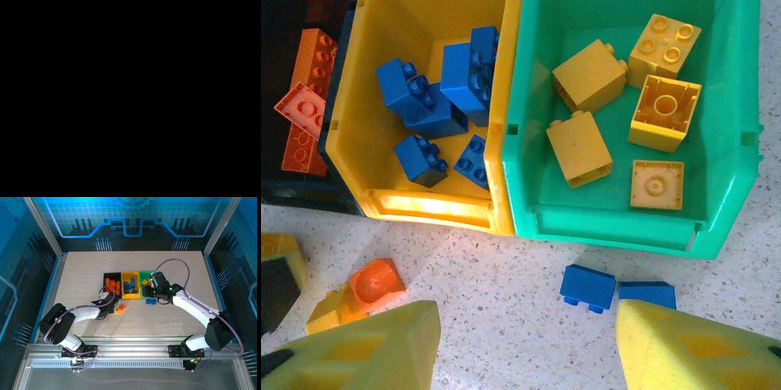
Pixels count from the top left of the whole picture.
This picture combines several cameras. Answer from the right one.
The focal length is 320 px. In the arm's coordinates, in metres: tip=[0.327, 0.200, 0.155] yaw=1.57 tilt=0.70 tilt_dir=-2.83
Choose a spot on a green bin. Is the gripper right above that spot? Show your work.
Green bin: pixel (724, 204)
Where the gripper would land: (572, 287)
Offset right in the image ~ 0.079 m
Offset up in the image ~ 0.041 m
Image right, in the arm's axes = (cos(yaw), sin(yaw)) = (cos(1.57), sin(1.57)) = (0.001, 1.000)
Image up, in the arm's axes = (-sin(yaw), cos(yaw)) = (-1.000, 0.001)
Move = offset right * image right + offset up * image up = 0.079 * (0.001, 1.000) + 0.041 * (-1.000, 0.001) = (-0.041, 0.079) m
Goal = tip + move = (0.327, 0.200) + (-0.041, 0.079) = (0.286, 0.279) m
Length of the move = sqrt((-0.041)**2 + 0.079**2) = 0.089 m
Lined up (within 0.02 m)? 0.089 >= 0.02, so no
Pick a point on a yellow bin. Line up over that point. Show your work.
Yellow bin: pixel (367, 81)
Where the gripper would land: (572, 287)
Offset right in the image ~ -0.131 m
Offset up in the image ~ 0.141 m
Image right, in the arm's axes = (cos(yaw), sin(yaw)) = (cos(1.57), sin(1.57)) = (0.001, 1.000)
Image up, in the arm's axes = (-sin(yaw), cos(yaw)) = (-1.000, 0.001)
Move = offset right * image right + offset up * image up = -0.131 * (0.001, 1.000) + 0.141 * (-1.000, 0.001) = (-0.141, -0.131) m
Goal = tip + move = (0.327, 0.200) + (-0.141, -0.131) = (0.186, 0.069) m
Length of the move = sqrt((-0.141)**2 + (-0.131)**2) = 0.192 m
Lined up before moving (within 0.02 m)? 0.192 >= 0.02, so no
